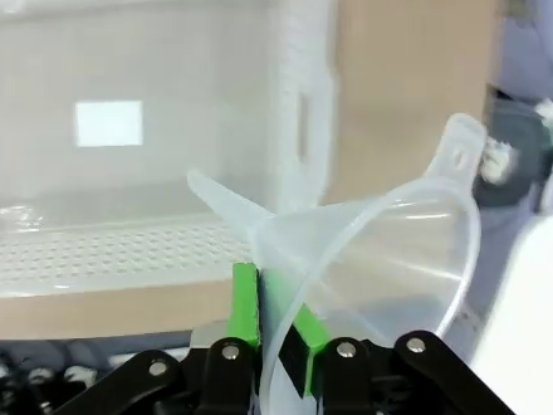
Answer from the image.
Of the white basket at (x=96, y=239) and the spot at (x=152, y=360), is the latter farther from the camera?

no

Of the spot at (x=54, y=306) and the spot at (x=528, y=303), is the latter farther from the camera?

yes

Of the spot at (x=299, y=291) and the spot at (x=471, y=4), is the latter farther from the camera?

yes

